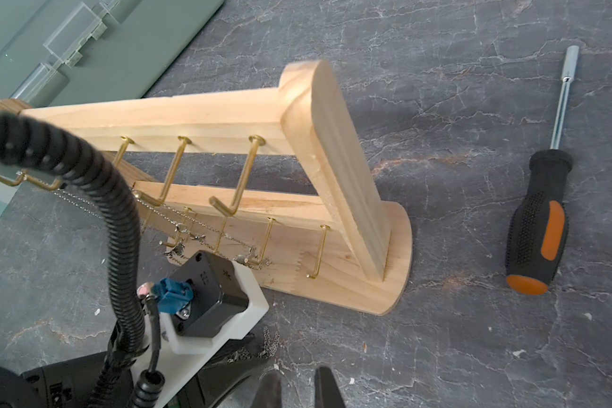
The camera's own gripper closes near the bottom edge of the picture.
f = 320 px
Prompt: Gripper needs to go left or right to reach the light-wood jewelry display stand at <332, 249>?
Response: Right.

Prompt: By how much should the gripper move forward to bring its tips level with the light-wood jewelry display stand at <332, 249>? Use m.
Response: 0.174 metres.

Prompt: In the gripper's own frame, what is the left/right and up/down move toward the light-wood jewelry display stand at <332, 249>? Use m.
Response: 0.031 metres right and 0.057 metres down.

